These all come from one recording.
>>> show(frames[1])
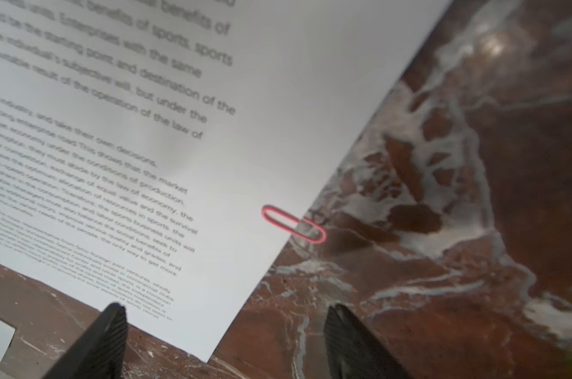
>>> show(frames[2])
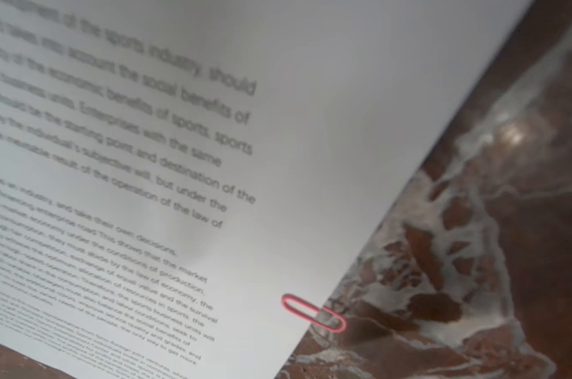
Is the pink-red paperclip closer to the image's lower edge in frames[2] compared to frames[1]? Yes.
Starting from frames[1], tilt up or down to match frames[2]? Up.
